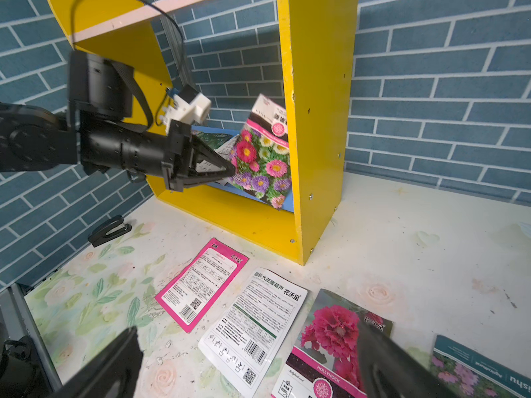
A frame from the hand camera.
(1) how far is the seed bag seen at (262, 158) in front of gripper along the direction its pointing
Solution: 0.301 m
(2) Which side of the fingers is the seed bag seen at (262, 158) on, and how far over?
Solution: right by 0.030 m
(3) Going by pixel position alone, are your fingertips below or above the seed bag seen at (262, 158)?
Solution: below
